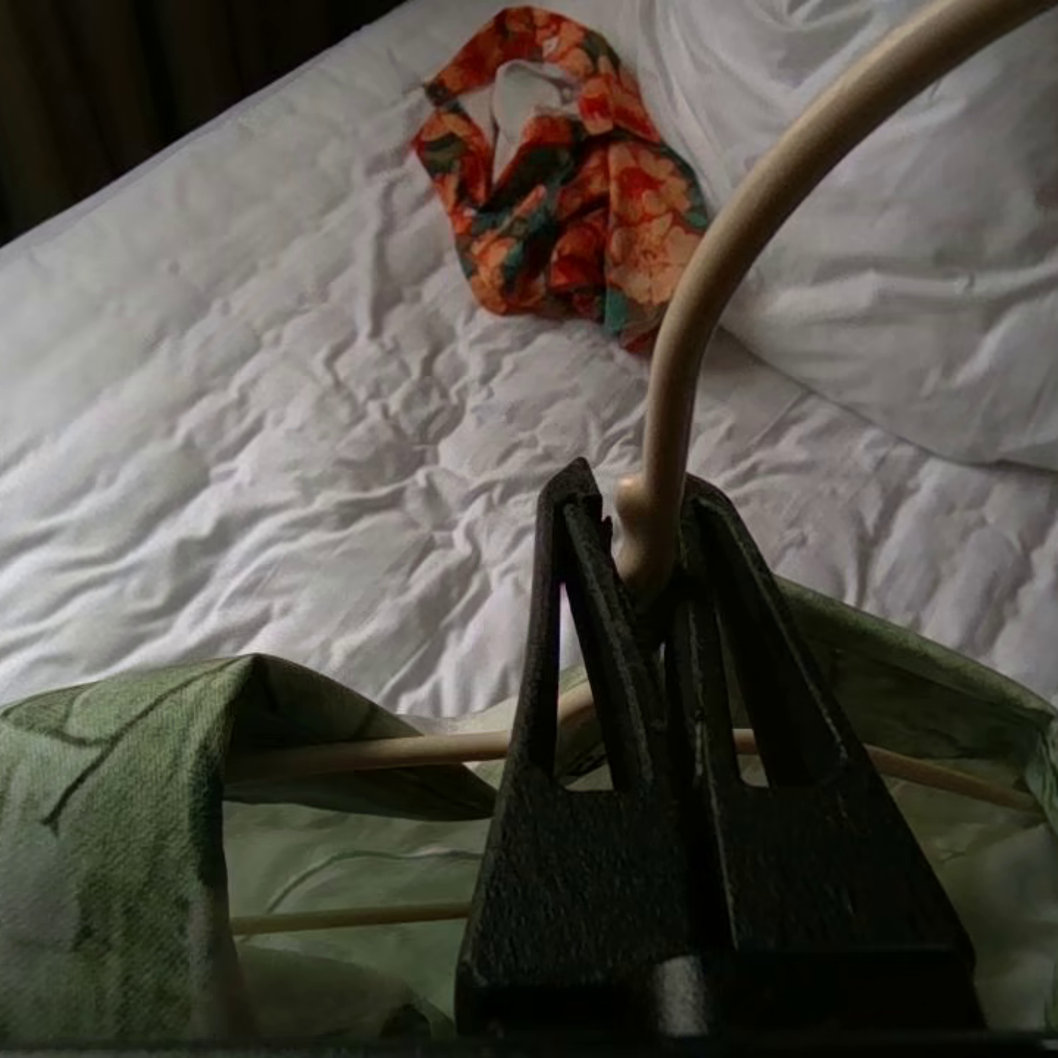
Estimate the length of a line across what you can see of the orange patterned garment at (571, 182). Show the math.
Physical size ≈ 22.5 cm
Endpoints: (458, 253), (655, 130)
Size in pixels = √((655 − 458)² + (253 − 130)²) = 232 px
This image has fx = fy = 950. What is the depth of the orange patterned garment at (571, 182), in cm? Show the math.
Distance = focal length × physical size / size in pixels = 950 × 22.5 / 232 = 92.1 cm
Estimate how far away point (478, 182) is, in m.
0.957
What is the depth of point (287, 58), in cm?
171.0
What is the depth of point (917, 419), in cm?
85.4
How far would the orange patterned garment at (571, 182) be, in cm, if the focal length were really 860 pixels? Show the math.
Distance = focal length × physical size / size in pixels = 860 × 22.5 / 232 = 83.4 cm
